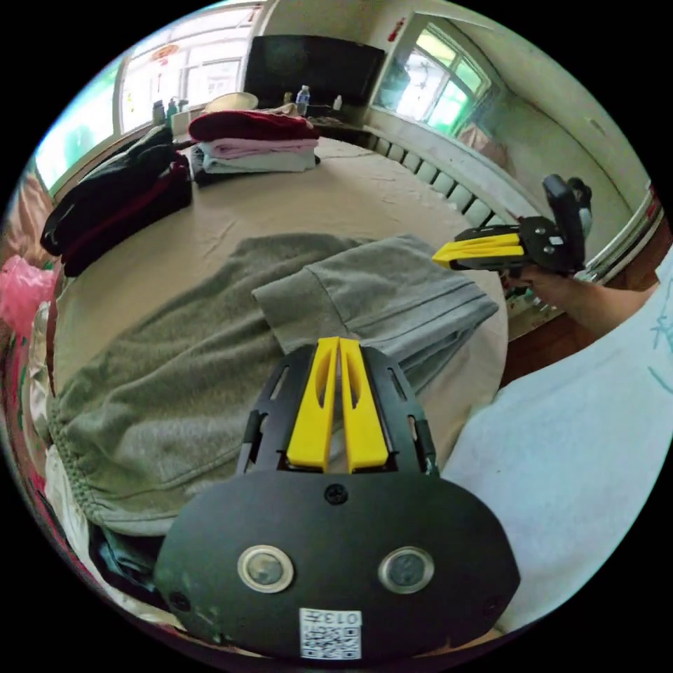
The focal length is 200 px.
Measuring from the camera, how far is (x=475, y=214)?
99.1cm

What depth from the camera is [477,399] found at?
0.337 meters

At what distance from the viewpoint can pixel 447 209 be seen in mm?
697

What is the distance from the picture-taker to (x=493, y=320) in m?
0.452

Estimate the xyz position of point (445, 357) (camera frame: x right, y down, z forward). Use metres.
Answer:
(0.193, 0.026, 0.328)

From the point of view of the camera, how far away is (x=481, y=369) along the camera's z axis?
369 millimetres

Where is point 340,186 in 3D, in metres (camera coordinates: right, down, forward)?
(0.003, -0.514, 0.530)

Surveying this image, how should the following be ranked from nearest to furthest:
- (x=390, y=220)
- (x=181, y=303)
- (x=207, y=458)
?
(x=207, y=458) → (x=181, y=303) → (x=390, y=220)

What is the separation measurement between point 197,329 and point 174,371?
0.260ft

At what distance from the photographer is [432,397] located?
311 mm

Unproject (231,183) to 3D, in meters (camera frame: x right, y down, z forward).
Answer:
(-0.333, -0.491, 0.432)

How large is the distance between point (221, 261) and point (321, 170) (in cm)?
56.5

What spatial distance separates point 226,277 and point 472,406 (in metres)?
0.516

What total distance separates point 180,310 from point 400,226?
58.0 centimetres

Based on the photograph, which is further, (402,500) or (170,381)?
(170,381)

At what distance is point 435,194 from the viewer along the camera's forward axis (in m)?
0.746

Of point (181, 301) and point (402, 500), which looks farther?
point (181, 301)

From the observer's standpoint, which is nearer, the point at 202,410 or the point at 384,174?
the point at 202,410

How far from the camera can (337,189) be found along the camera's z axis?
51.7 centimetres

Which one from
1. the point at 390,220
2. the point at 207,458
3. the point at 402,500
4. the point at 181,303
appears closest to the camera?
the point at 402,500

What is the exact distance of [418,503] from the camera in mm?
43

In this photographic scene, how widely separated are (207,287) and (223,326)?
0.080m

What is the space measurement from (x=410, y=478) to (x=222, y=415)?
0.783ft
